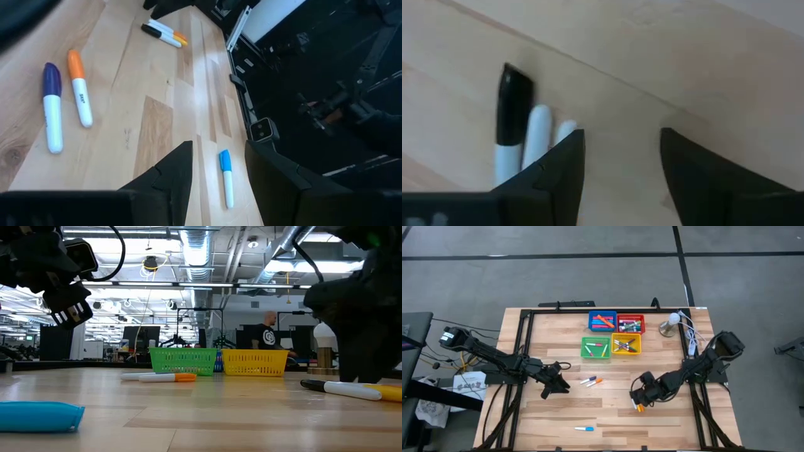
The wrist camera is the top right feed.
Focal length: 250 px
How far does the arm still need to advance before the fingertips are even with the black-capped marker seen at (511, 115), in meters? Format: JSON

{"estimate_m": 0.010}

